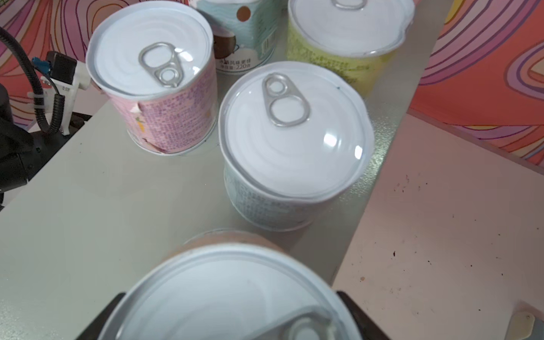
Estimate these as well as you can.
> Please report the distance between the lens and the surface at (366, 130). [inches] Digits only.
5.3
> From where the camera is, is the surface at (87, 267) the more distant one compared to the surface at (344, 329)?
yes
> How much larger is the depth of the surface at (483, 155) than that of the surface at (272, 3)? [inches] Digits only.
18.6
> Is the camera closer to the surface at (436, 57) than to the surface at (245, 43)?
no
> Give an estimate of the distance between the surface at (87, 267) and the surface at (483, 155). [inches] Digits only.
30.2
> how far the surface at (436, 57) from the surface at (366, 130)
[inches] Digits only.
22.7
